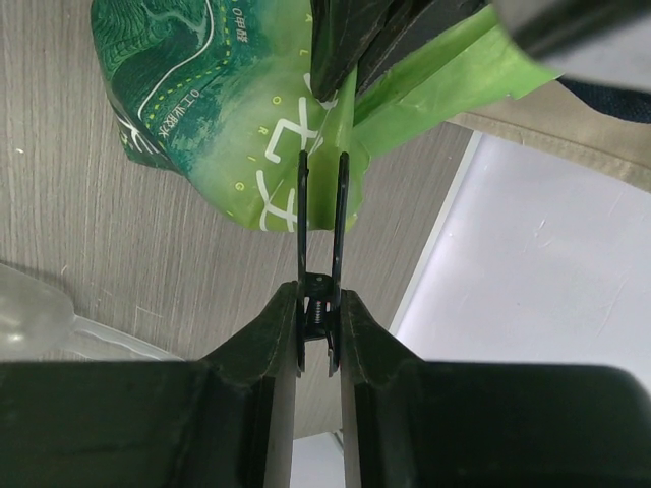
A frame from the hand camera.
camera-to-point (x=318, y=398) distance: 55 cm
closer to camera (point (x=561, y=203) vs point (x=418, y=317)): Point (x=561, y=203)
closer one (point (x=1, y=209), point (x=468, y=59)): Point (x=468, y=59)
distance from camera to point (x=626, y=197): 36 cm
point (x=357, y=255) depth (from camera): 46 cm
